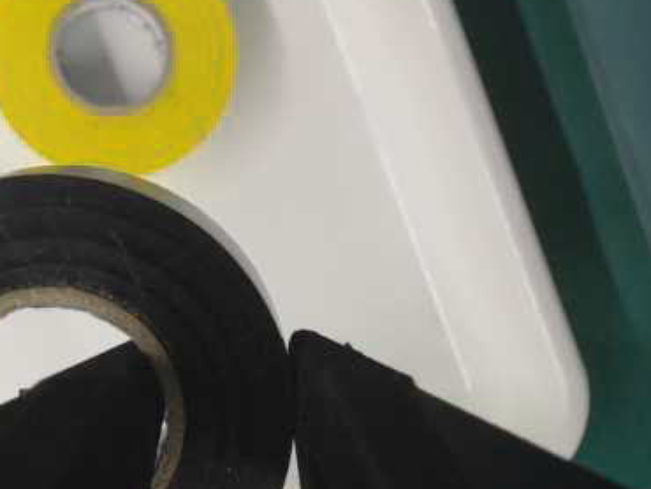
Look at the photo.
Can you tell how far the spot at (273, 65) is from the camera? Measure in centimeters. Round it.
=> Estimated at 36cm.
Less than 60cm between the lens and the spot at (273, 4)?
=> yes
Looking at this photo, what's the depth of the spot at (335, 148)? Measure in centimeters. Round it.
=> The spot at (335, 148) sits about 37cm away.
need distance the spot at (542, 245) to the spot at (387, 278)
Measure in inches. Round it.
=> Looks like 2in.
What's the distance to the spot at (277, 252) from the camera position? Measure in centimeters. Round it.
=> 37cm or so.
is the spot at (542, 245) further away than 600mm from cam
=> no
